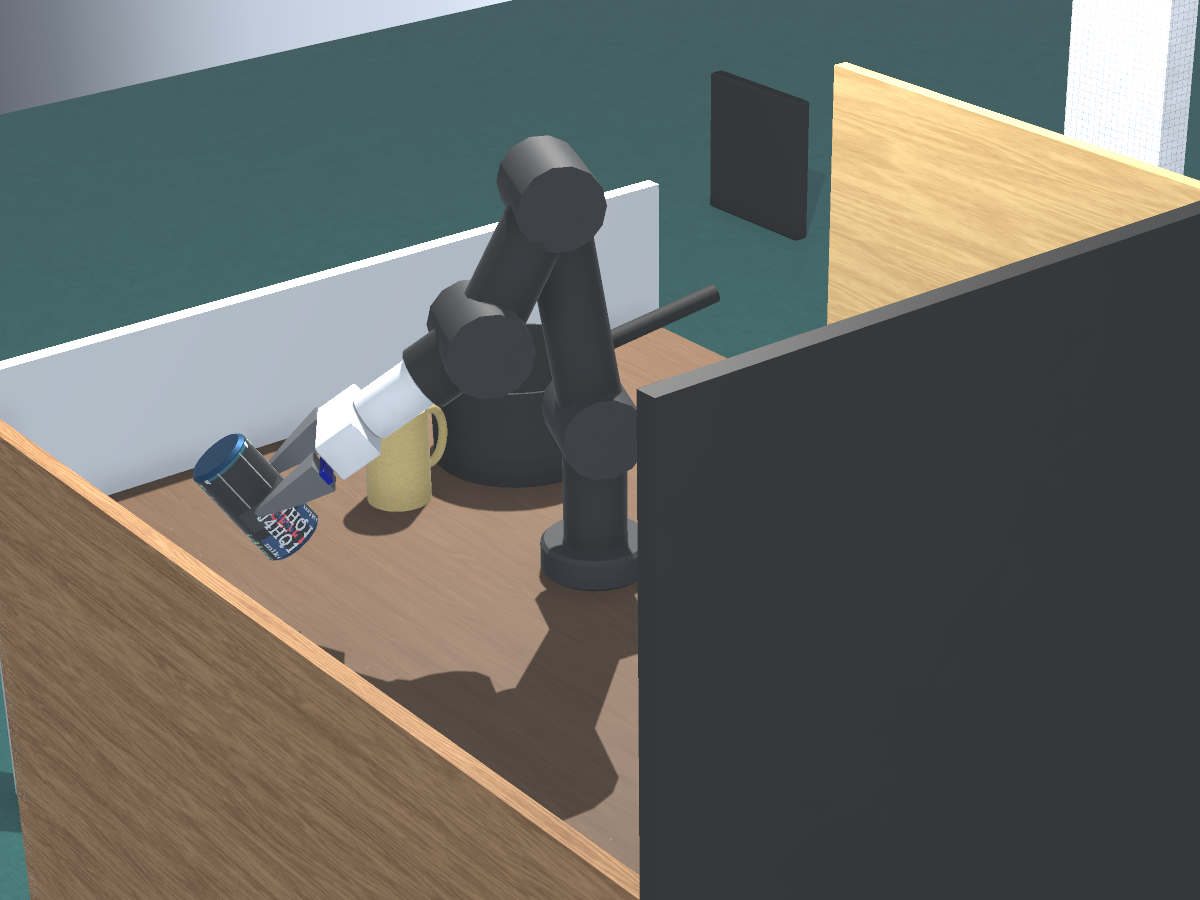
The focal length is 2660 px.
Operator: Compare the depth of the can at (x=246, y=490) and the surface at (x=544, y=348). Which is farther?
Robot: The surface at (x=544, y=348).
Operator: Compare the depth of the surface at (x=1093, y=28) and the mug at (x=406, y=465). Which is farther?
Robot: The surface at (x=1093, y=28).
Operator: Compare the depth of the surface at (x=263, y=269) and the surface at (x=585, y=551). Which is farther?
Robot: The surface at (x=263, y=269).
Operator: Compare the depth of the surface at (x=605, y=585) and the surface at (x=1134, y=814). Which is farther?
Robot: The surface at (x=605, y=585).
Operator: Guess how far the surface at (x=279, y=528) is from the lens.
Robot: Approx. 2.63 m.
Operator: Quick check: how far is the mug at (x=406, y=465) from the surface at (x=263, y=269)?
Robot: Approx. 3.29 m.
Operator: Compute the norm of the vector from the surface at (x=544, y=348) to the can at (x=246, y=490).
Robot: Approx. 0.57 m.
Operator: How distant is the surface at (x=1093, y=28) from the surface at (x=279, y=528)?
Robot: Approx. 2.46 m.
